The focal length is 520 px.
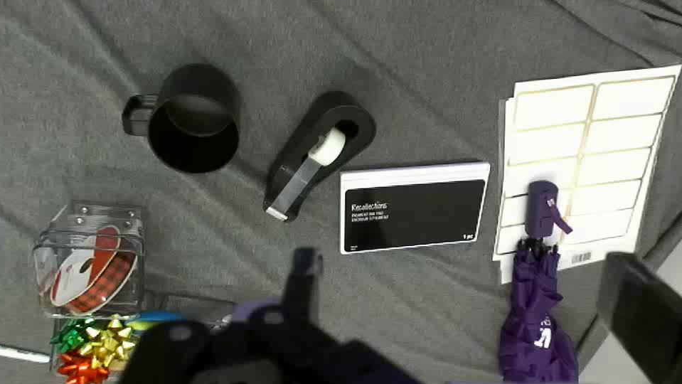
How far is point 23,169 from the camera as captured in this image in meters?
0.594

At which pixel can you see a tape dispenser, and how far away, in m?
(319, 153), 0.596 m

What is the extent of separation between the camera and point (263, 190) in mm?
650

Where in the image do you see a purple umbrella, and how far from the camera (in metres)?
(537, 309), 0.789 metres

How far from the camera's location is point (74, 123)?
0.575 meters

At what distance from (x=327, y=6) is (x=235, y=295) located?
40.5 cm

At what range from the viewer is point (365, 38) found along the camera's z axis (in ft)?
1.861

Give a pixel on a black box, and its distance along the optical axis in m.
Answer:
(414, 208), 0.695 m

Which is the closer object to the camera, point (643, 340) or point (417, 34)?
point (643, 340)

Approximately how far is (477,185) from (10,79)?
0.541 m

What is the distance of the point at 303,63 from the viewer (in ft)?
1.880

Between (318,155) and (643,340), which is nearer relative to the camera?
(643,340)

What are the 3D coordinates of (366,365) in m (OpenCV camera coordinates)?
(0.005, 0.031, 0.091)

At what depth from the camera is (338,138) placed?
589 mm

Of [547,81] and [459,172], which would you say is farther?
[459,172]

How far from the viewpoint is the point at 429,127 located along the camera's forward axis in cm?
63.6

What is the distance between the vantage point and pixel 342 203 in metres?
0.675

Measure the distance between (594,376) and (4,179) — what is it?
1.003 m

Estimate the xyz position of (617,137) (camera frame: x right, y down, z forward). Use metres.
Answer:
(0.371, -0.073, 0.684)

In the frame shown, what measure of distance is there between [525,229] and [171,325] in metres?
0.702
